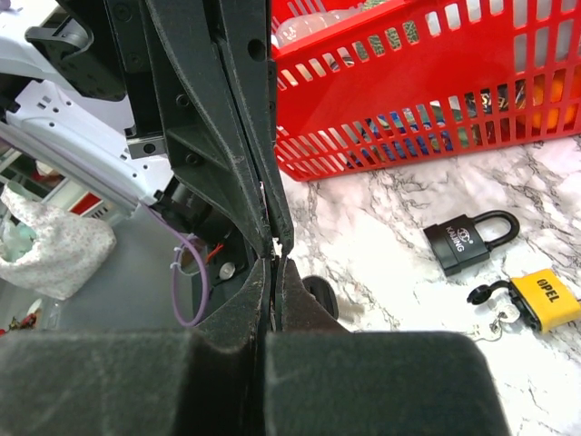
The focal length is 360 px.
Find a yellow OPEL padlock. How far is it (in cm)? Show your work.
Location: (547, 304)
Edges: (518, 278), (529, 326)
Apparent size = √((529 - 518)² + (326 - 278)²) = 49 px
Real size ≈ 4.2 cm
Depth = focal length × real size / apparent size = 360 × 4.2 / 49 = 30.9 cm
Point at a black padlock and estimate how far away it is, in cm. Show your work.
Location: (458, 247)
Edges: (435, 253), (515, 217)
Apparent size = √((515 - 435)² + (253 - 217)²) = 88 px
Real size ≈ 8.9 cm
Depth = focal length × real size / apparent size = 360 × 8.9 / 88 = 36.4 cm
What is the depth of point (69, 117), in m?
0.43
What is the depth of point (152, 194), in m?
0.49
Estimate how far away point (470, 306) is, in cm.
35.2
